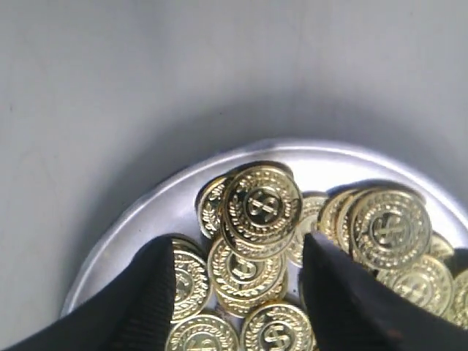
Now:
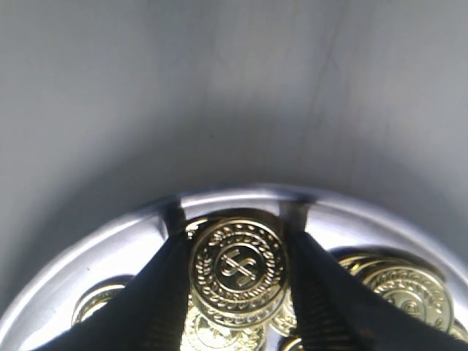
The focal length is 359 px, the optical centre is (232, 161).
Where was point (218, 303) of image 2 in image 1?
[251, 238]
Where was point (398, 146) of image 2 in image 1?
[368, 101]
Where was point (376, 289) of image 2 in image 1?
[368, 213]
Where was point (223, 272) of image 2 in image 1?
[251, 212]
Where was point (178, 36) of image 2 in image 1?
[188, 39]
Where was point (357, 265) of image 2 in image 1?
[350, 197]
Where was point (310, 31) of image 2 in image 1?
[288, 22]
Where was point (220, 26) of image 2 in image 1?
[219, 27]
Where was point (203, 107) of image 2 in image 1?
[214, 90]
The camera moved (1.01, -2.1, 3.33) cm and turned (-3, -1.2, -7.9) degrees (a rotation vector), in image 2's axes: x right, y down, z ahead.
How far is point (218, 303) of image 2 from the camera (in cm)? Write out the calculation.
In image 1: (251, 238)
Lens distortion: small
Corrected for the turn = (251, 238) rotated by (3, 1.2, 7.9) degrees = (249, 221)
Disparity in y = 221 − 303 = -82 px
Pixels from centre = 221 − 161 = 60 px
Depth = (focal length × move down − pixels from centre × move ahead) / disparity = (359 × (-2.1) − 60 × 3.33) / (-82) = (-753.9 − 199.8) / (-82) = -953.7 / (-82) = 11.6 cm
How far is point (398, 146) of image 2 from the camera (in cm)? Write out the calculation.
In image 1: (368, 101)
Lens distortion: small
Corrected for the turn = (368, 101) rotated by (3, 1.2, 7.9) degrees = (386, 101)
Disparity in y = 101 − 146 = -45 px
Pixels from centre = 101 − 161 = -60 px
Depth = (focal length × move down − pixels from centre × move ahead) / disparity = (359 × (-2.1) − (-60) × 3.33) / (-45) = (-753.9 − (-199.8)) / (-45) = -554.1 / (-45) = 12.3 cm
